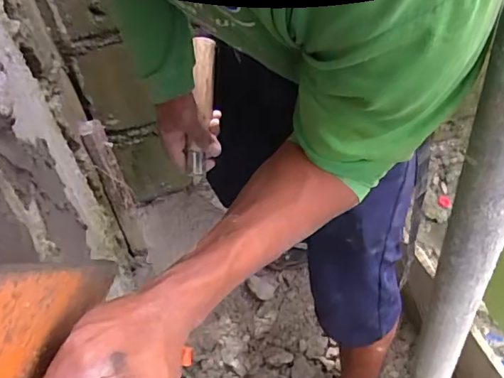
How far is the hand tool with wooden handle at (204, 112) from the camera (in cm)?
67.5
